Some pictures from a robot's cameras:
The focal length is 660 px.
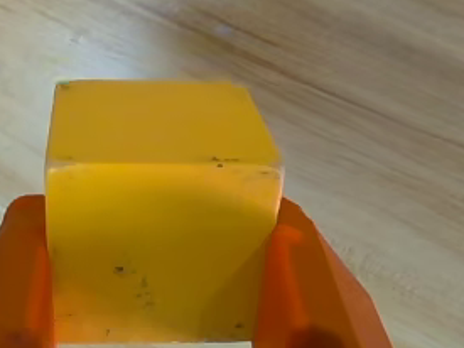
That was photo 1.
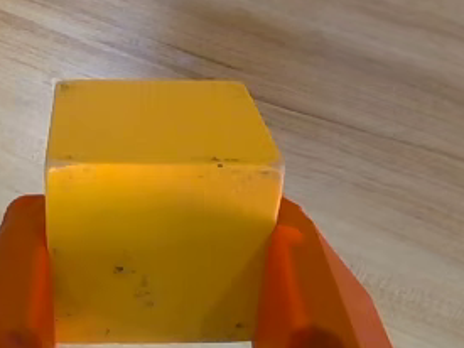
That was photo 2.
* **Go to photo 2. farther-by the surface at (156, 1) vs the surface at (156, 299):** 0.098 meters
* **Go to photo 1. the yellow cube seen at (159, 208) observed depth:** 0.122 meters
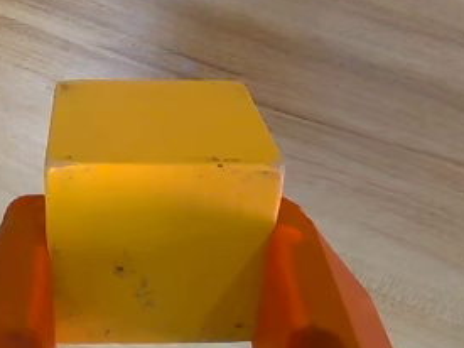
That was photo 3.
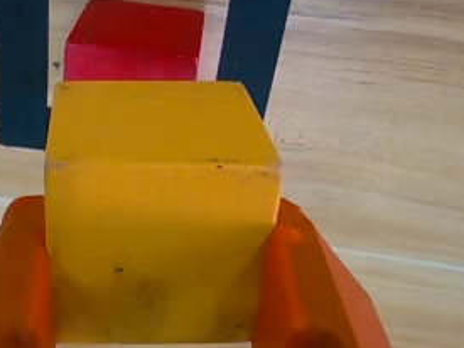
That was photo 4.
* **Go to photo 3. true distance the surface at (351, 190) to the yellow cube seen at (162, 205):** 0.140 meters
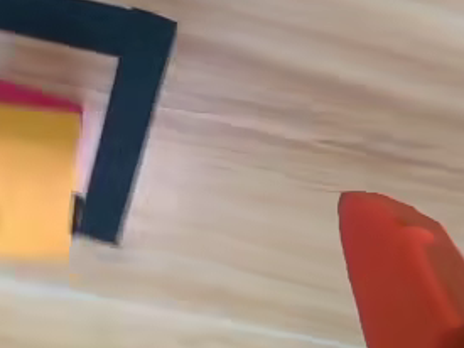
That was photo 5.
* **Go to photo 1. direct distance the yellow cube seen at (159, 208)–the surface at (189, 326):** 0.029 meters
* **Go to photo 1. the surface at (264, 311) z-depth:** 0.131 meters
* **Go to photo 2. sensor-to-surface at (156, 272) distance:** 0.129 meters
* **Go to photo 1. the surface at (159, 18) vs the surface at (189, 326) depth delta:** 0.093 meters
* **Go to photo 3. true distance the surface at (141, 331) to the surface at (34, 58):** 0.137 meters
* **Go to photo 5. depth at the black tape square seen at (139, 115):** 0.277 meters
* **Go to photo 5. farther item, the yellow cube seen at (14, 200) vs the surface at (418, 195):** the surface at (418, 195)
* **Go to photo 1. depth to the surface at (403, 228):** 0.254 meters
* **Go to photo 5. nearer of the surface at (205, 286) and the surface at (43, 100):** the surface at (43, 100)
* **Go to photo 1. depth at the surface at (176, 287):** 0.132 meters
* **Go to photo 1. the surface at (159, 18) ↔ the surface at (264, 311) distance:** 0.131 meters
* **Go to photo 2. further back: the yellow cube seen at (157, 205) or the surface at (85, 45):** the surface at (85, 45)
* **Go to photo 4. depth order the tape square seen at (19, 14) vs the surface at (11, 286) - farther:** the tape square seen at (19, 14)
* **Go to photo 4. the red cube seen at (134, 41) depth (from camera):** 0.198 meters
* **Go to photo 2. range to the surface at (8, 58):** 0.236 meters
